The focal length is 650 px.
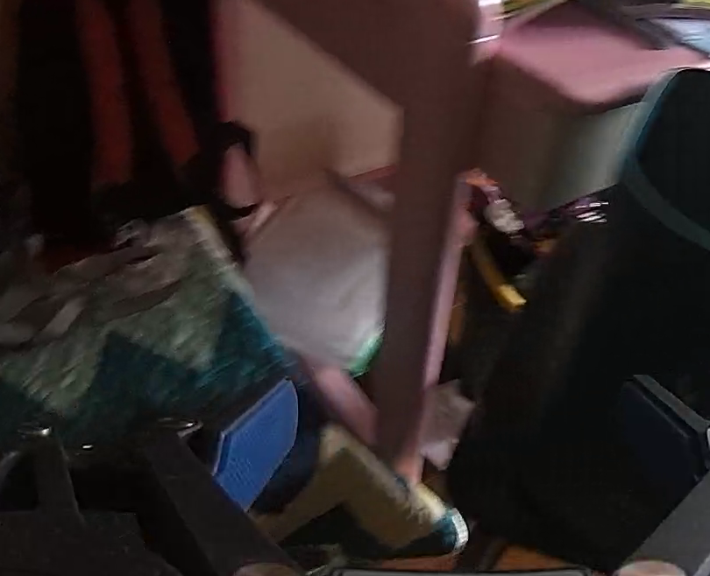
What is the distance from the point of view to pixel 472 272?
3.085 ft

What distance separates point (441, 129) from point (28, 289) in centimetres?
51.4

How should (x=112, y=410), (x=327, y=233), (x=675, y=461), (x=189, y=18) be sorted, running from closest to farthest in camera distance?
(x=675, y=461) < (x=112, y=410) < (x=189, y=18) < (x=327, y=233)

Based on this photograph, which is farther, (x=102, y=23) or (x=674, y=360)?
(x=102, y=23)

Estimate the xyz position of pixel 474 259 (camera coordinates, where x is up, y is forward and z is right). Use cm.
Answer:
(4.1, 93.3, 17.2)

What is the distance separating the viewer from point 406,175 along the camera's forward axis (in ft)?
1.576

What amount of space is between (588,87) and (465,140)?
0.098m

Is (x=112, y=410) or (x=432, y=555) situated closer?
(x=112, y=410)

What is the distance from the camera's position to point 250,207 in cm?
82.5

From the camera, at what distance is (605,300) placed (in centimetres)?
30.7

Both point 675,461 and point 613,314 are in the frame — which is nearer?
point 675,461

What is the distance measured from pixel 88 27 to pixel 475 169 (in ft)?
1.547

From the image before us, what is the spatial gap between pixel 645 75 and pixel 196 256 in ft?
1.821

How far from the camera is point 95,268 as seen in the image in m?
0.719

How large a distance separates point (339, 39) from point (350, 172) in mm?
531

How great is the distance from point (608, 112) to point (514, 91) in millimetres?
62

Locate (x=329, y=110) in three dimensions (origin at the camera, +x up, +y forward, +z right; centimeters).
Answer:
(27.2, 98.9, -4.4)

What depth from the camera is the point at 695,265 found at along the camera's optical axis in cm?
25.8

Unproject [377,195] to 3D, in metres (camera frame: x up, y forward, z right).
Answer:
(0.144, 1.020, 0.034)

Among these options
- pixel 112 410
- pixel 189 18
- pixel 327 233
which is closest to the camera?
pixel 112 410

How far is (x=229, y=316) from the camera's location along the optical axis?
70.9 centimetres

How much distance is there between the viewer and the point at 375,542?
2.269ft

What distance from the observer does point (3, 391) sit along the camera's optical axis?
0.616m
